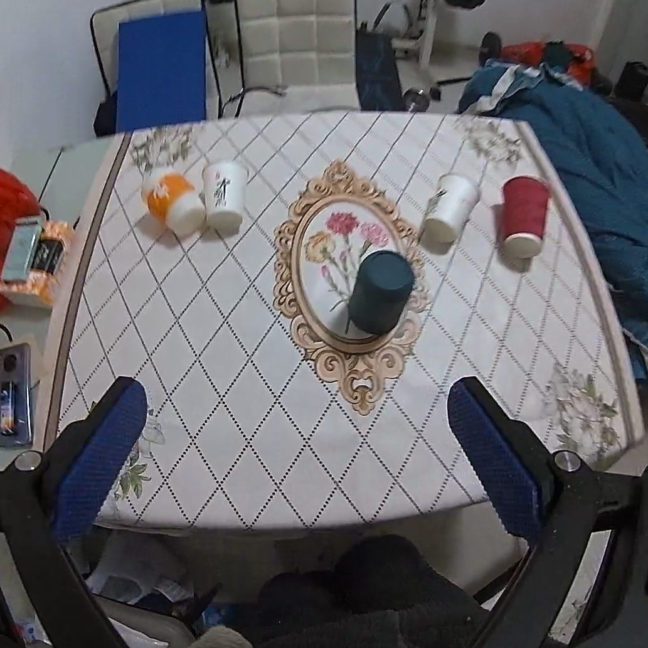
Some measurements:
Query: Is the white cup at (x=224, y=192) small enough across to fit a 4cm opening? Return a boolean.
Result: false
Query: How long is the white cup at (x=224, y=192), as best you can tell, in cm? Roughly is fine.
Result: approx. 11cm
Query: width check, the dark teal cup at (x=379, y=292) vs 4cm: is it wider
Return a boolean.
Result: true
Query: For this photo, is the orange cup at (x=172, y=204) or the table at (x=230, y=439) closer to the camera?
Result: the table
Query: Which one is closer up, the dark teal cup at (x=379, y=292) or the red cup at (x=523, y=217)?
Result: the dark teal cup
